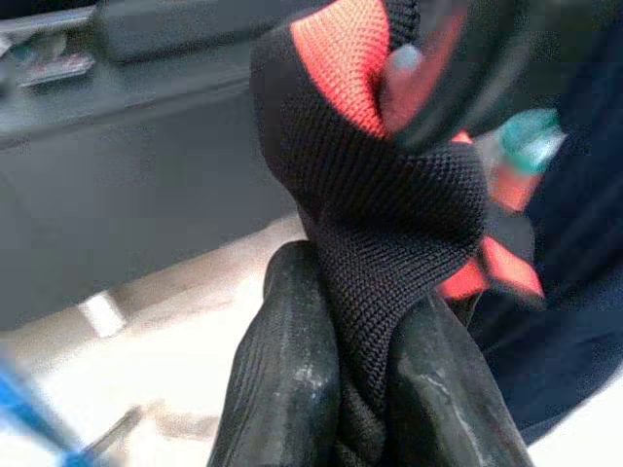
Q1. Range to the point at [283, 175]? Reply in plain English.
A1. About 2.8 inches from the camera.

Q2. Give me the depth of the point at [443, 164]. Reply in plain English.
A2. It's 2.4 inches away.

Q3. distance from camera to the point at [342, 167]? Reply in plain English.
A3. Approximately 2.4 inches.

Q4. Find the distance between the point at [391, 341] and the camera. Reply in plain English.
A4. I'd say 2.4 inches.

